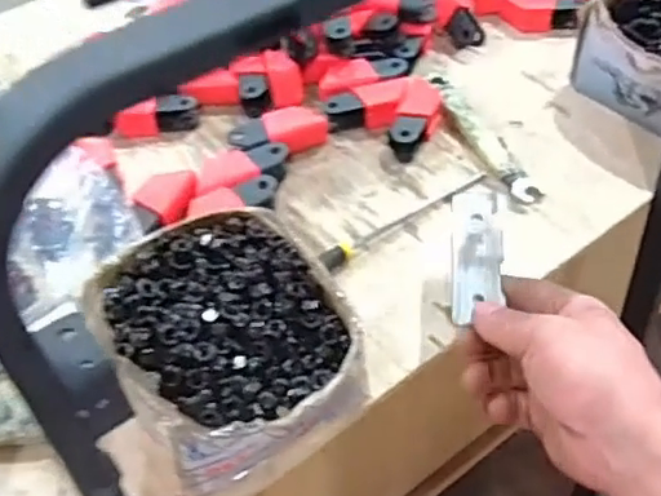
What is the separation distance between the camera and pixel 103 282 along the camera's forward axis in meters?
0.50

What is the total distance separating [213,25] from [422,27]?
1.707ft

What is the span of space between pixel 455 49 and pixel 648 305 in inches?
12.12

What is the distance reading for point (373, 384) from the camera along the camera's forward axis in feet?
1.73

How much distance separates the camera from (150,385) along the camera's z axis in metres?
0.44

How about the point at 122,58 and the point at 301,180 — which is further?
the point at 301,180

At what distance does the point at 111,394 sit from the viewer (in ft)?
1.07

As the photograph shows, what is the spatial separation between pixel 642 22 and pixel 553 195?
17.3cm

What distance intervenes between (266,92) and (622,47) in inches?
12.41

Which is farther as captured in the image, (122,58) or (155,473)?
(155,473)

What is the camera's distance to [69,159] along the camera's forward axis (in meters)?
0.62

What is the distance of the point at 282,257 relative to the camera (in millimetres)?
498

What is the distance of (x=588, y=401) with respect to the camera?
0.39m

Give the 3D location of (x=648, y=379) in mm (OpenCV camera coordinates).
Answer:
(164, 67, 394)

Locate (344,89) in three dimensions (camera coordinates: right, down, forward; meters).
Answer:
(0.012, -0.143, 0.699)

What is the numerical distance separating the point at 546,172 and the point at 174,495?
39.2cm

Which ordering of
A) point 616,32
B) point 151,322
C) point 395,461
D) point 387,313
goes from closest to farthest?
1. point 151,322
2. point 387,313
3. point 616,32
4. point 395,461

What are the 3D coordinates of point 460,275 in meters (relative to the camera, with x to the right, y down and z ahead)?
(0.087, 0.019, 0.517)

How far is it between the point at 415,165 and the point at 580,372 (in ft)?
1.02

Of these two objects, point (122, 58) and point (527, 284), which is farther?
point (527, 284)

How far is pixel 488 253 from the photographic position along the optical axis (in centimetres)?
52.2

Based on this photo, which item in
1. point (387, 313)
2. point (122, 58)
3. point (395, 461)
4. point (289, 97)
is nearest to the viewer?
point (122, 58)

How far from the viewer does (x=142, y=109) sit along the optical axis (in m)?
0.68
